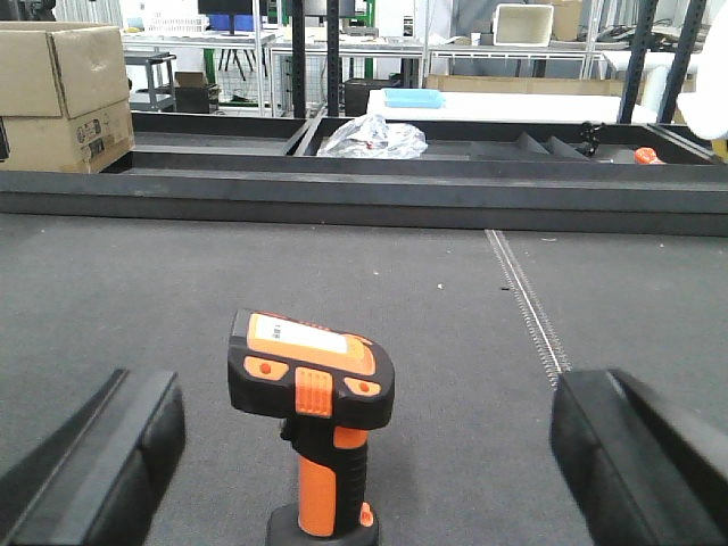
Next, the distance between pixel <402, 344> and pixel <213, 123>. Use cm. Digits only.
141.5

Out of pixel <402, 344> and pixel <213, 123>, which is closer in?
pixel <402, 344>

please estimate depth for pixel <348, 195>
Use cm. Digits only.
93.4

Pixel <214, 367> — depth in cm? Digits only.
59.8

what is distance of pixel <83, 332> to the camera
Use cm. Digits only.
65.8

